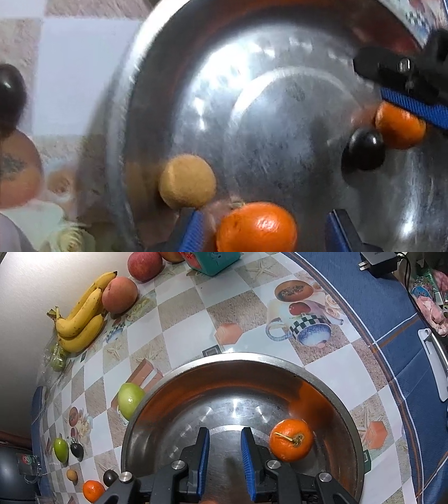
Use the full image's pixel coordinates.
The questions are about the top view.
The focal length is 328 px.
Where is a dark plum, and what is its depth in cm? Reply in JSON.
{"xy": [365, 150], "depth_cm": 18.8}
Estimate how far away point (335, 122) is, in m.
0.207
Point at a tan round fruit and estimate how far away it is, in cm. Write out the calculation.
Pixel: (187, 181)
Opposite edges: (158, 181), (216, 181)
Size in the image = 216 - 158 = 58 px
Physical size ≈ 2.6 cm
Depth = focal length × physical size / size in the image = 328 × 2.6 / 58 = 14.7 cm
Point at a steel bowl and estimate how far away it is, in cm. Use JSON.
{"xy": [299, 146], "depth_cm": 19.2}
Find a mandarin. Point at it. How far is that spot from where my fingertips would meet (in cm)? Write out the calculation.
Where the fingertips would meet: at (260, 215), depth ≈ 13.1 cm
Mandarin: at (256, 238), depth ≈ 13.4 cm
Forward = object depth - fingertip depth = 13.4 - 13.1 = 0.3 cm
Right of the fingertips ≈ -0.1 cm
Down from the fingertips ≈ 1.1 cm
Total distance = √(forward² + right² + down²) = √(0.3² + (-0.1)² + 1.1²) = 1.1 cm
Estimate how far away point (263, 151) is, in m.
0.181
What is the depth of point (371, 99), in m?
0.226
